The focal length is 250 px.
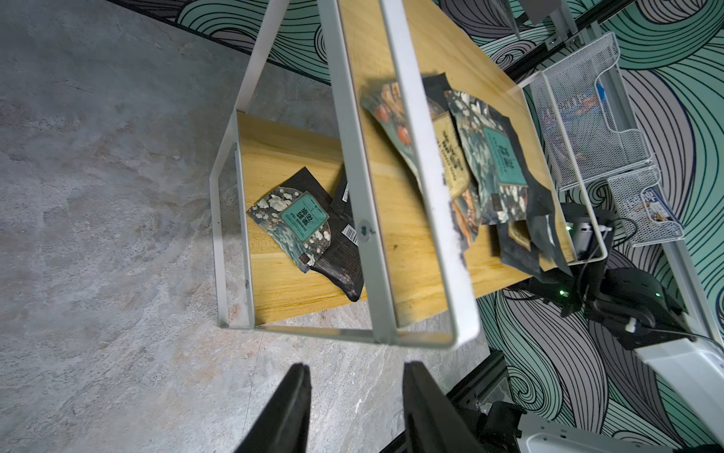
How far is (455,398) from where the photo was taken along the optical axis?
1.937 feet

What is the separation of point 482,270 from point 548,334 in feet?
2.501

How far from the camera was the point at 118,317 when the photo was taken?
0.931 feet

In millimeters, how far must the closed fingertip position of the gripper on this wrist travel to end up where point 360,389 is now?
408

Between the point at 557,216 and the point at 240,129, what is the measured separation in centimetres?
33.8

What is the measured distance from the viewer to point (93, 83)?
32.0cm

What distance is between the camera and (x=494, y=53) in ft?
2.169

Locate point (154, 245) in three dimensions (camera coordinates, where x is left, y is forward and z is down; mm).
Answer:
(255, 319, 17)

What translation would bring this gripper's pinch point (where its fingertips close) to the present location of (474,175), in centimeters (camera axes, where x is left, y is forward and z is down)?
(-6.8, 5.1, -8.0)

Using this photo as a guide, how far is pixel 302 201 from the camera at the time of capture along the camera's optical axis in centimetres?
27.2

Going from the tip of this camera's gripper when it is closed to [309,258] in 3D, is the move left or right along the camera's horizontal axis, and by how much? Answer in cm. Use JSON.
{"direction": "left", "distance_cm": 4.9}

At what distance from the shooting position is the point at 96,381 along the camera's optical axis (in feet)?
0.863

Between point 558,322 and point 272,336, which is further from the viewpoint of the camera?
point 558,322

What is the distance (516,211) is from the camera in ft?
0.539

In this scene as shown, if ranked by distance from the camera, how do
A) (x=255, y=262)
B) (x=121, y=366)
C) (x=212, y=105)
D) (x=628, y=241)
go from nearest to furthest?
(x=255, y=262)
(x=121, y=366)
(x=212, y=105)
(x=628, y=241)

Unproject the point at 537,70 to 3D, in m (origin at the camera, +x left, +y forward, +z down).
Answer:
(-0.487, 0.686, -0.407)

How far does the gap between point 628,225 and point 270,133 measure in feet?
2.328

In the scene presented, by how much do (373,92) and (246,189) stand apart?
177mm

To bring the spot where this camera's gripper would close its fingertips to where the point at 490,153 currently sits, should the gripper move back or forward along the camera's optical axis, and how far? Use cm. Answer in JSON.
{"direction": "forward", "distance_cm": 6.3}

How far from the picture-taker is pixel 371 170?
0.328 ft

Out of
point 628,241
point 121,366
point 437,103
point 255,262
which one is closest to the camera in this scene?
point 437,103

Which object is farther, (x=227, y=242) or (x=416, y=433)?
(x=227, y=242)

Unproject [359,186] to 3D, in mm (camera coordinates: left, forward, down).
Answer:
(-1, 101, -16)

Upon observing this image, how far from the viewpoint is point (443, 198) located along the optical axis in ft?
0.260

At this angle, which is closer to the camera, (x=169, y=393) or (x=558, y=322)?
(x=169, y=393)

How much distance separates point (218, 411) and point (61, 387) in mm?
153

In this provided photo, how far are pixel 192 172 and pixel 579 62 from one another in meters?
0.817
